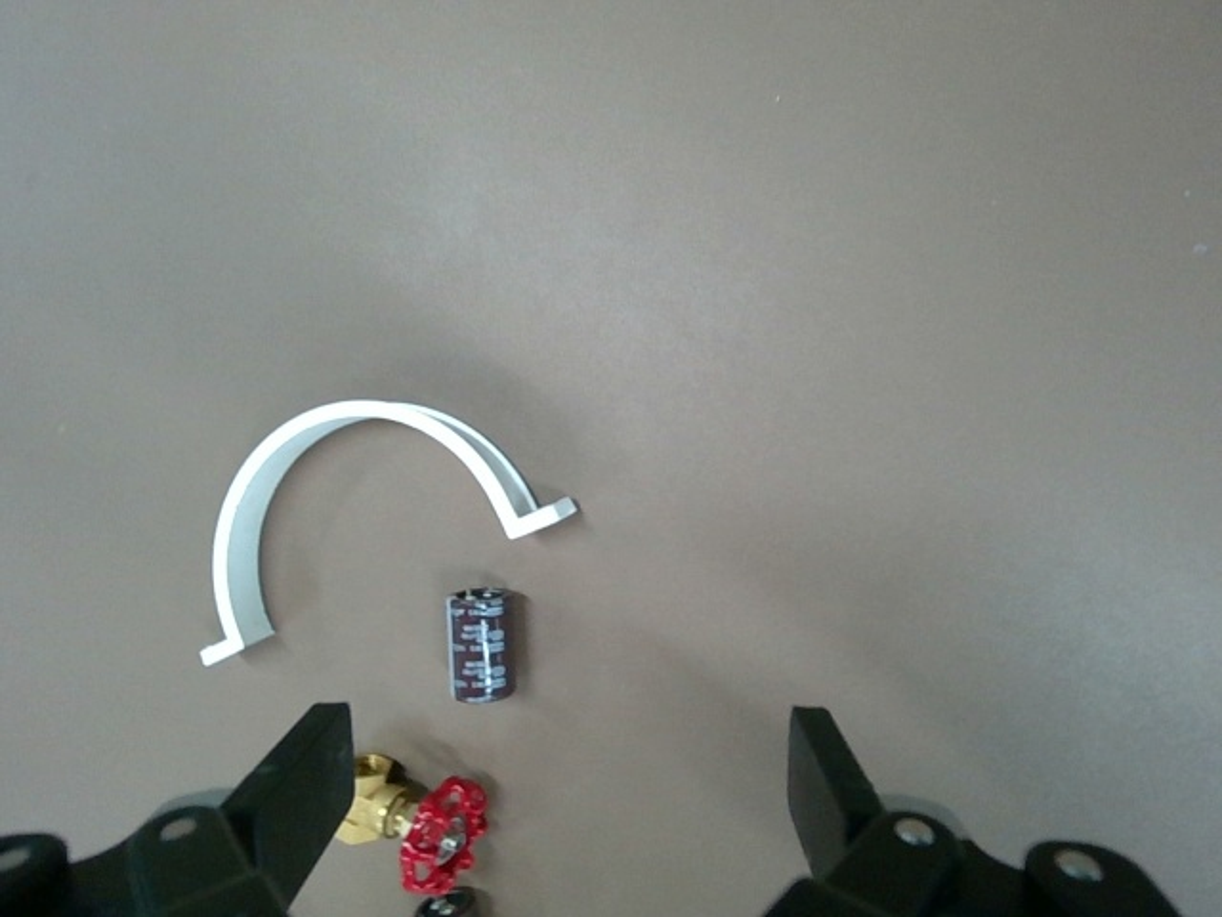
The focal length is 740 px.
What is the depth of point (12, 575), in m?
0.410
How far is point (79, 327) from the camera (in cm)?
39.2
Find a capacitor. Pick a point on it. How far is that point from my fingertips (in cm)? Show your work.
Where the fingertips would meet: at (570, 746), depth ≈ 16.4 cm
Capacitor: at (478, 612), depth ≈ 32.9 cm
Ahead = object depth - fingertip depth = 32.9 - 16.4 = 16.5 cm
Right of the fingertips ≈ -5.1 cm
Down from the fingertips ≈ 0.2 cm
Distance = √(ahead² + right² + down²) = √(16.5² + (-5.1)² + 0.2²) = 17.3 cm
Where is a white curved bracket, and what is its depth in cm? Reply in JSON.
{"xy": [243, 511], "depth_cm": 35.7}
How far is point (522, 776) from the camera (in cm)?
35.6
